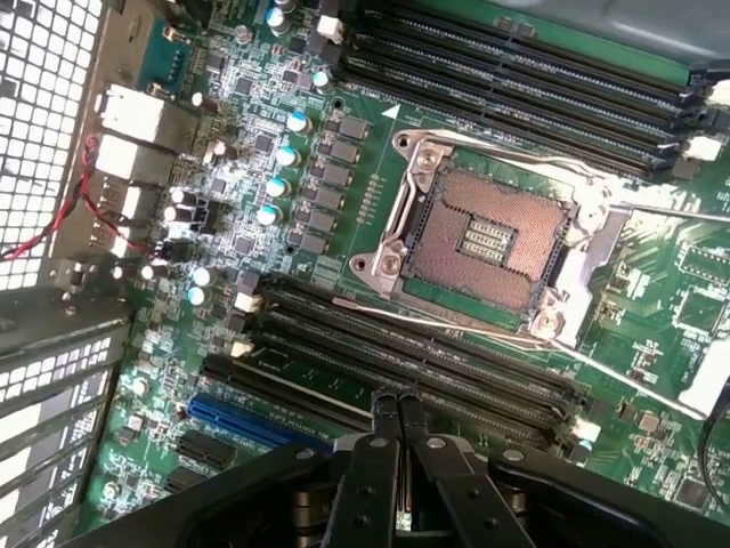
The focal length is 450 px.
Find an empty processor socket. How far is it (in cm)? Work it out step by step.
Location: (485, 244)
Opposite edges: (419, 217), (554, 262)
Apparent size = √((554 - 419)² + (262 - 217)²) = 142 px
Physical size ≈ 5.9 cm
Distance = focal length · physical size / apparent size = 450 · 5.9 / 142 = 18.7 cm
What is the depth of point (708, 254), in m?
0.180
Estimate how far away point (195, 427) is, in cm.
21.8
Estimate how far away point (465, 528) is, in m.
0.072
